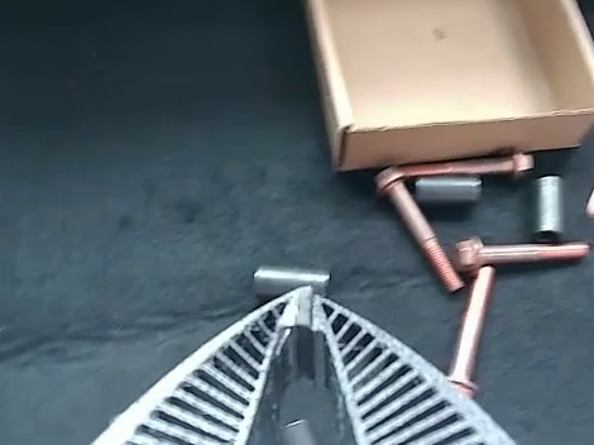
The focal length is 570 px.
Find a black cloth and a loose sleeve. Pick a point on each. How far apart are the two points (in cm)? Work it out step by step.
Black cloth: pixel (120, 162), depth ≈ 27.2 cm
Loose sleeve: pixel (291, 277), depth ≈ 26.3 cm
Offset in the image plane ≈ 9.7 cm
Depth offset = 27.2 - 26.3 = 0.9 cm
Straight-line distance = √(offset in the image plane² + depth offset²) = √(9.7² + 0.9²) = 9.7 cm
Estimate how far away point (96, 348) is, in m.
0.26
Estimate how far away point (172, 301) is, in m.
0.27
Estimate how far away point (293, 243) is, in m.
0.29
